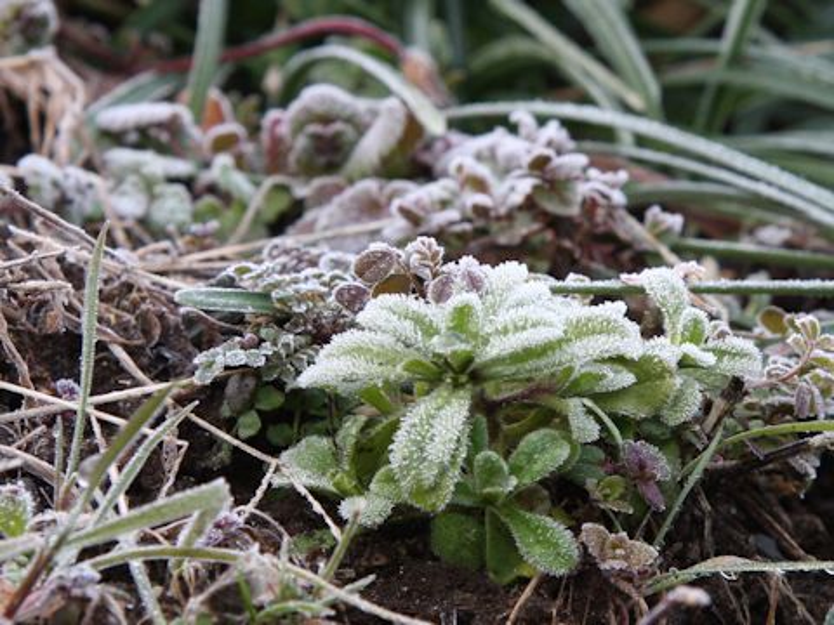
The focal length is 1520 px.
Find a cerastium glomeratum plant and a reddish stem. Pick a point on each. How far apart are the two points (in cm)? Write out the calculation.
Cerastium glomeratum plant: at (509, 405), depth: about 23.2 cm
Reddish stem: at (247, 47), depth: about 39.9 cm
Offset in the image plane: about 10.2 cm
Depth offset = 39.9 - 23.2 = 16.7 cm
Total distance = sqrt(offset in the image plane^2 + depth offset^2) = sqrt(10.2^2 + 16.7^2) = 19.6 cm
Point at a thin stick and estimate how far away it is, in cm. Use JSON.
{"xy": [278, 464], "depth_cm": 23.2}
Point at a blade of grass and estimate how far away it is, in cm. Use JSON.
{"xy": [87, 349], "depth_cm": 21.8}
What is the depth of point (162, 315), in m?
0.26
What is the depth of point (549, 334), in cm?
21.3
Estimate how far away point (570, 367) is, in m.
0.22
